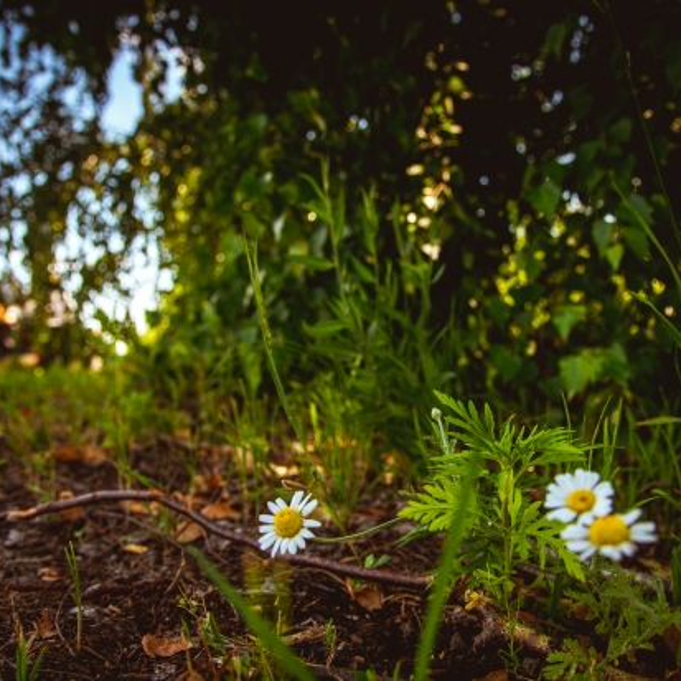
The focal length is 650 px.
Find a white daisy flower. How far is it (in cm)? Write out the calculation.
Pixel: (609, 536)
Endpoints: (561, 538), (655, 530)
Size in the image = √((655 − 561)² + (538 − 530)²) = 94 px
Physical size ≈ 3.1 cm
Depth = focal length × physical size / size in the image = 650 × 3.1 / 94 = 21.4 cm
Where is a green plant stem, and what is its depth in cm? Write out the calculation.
Pixel: (358, 535)
Endpoints: (312, 540), (403, 518)
Size in the image = √((403 − 312)² + (540 − 518)²) = 94 px
Physical size ≈ 3.9 cm
Depth = focal length × physical size / size in the image = 650 × 3.9 / 94 = 27.0 cm
